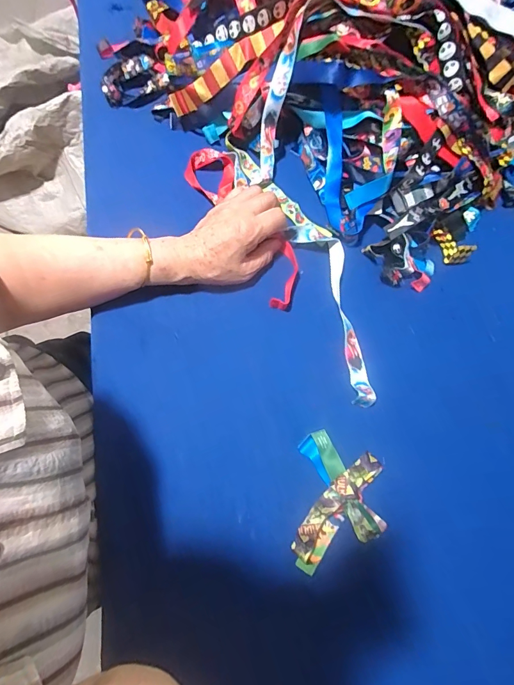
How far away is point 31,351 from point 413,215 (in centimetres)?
47.2

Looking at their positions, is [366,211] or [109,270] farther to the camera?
[366,211]

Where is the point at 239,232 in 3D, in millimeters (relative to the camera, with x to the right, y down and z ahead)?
(-23, -118, 398)

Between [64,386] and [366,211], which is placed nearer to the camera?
[64,386]

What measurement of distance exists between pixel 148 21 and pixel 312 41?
0.26m

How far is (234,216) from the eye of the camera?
0.41 metres

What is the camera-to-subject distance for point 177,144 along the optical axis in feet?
1.66

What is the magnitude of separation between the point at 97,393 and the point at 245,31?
0.46 metres

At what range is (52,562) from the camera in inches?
8.22

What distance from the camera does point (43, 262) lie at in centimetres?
36.0

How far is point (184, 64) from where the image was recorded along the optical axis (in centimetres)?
45.9

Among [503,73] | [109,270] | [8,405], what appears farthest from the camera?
[503,73]

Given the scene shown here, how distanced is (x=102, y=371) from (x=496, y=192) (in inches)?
21.11

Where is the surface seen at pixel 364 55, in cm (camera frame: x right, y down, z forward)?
(11.4, -31.6, 43.3)

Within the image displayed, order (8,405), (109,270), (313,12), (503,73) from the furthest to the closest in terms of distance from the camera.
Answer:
1. (503,73)
2. (313,12)
3. (109,270)
4. (8,405)

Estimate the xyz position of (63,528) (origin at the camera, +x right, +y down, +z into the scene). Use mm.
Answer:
(-126, 120, 216)

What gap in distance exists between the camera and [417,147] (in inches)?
18.17

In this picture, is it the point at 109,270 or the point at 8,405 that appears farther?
the point at 109,270

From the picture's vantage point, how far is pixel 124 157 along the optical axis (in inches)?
19.79

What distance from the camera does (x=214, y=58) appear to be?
45.0cm

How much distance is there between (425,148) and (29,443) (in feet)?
1.65

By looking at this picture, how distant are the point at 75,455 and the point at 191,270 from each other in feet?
0.77

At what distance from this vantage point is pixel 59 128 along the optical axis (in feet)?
3.36
